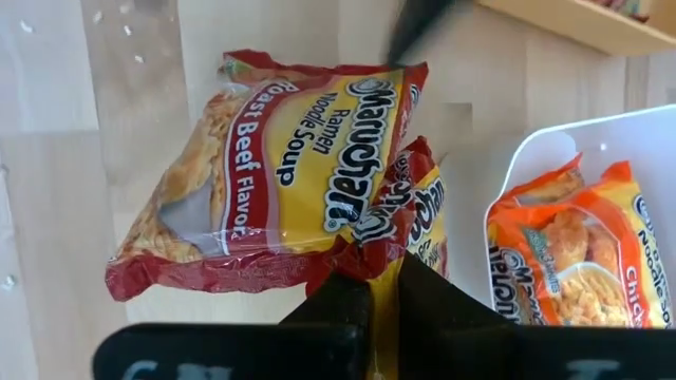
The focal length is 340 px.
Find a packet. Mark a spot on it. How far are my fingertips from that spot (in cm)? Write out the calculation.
Where the fingertips would meet: pixel (372, 253), depth ≈ 11.0 cm
Packet: pixel (574, 252), depth ≈ 17.2 cm
Ahead = object depth − fingertip depth = 17.2 − 11.0 = 6.2 cm
Right of the fingertips ≈ 10.8 cm
Down from the fingertips ≈ 1.1 cm
Total distance = √(ahead² + right² + down²) = √(6.2² + 10.8² + 1.1²) = 12.5 cm
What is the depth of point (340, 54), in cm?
21.9
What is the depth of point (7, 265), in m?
0.189
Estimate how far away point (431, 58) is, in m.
0.234
